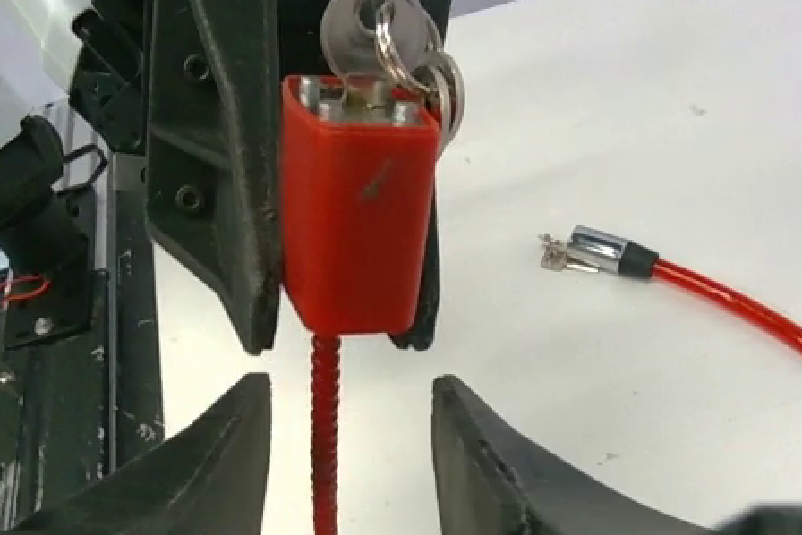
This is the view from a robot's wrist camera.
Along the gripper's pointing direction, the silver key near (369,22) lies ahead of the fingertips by 8mm.
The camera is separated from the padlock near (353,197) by 88mm.
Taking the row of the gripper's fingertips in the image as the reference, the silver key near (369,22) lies above it.
